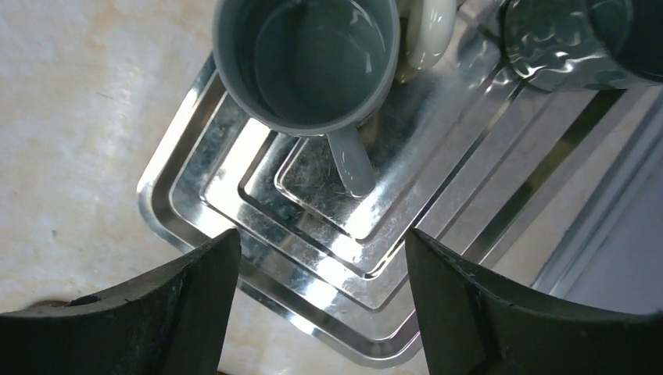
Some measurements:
Measured from the camera, the farther of the metal tray located at (258, 235) and the spot at pixel (148, 318) is the metal tray located at (258, 235).
Measured from the camera, the farther of the spot at pixel (385, 193) and the spot at pixel (198, 298) is the spot at pixel (385, 193).
Measured from the camera, the farther of the spot at pixel (603, 291) and the spot at pixel (532, 66) is the spot at pixel (603, 291).
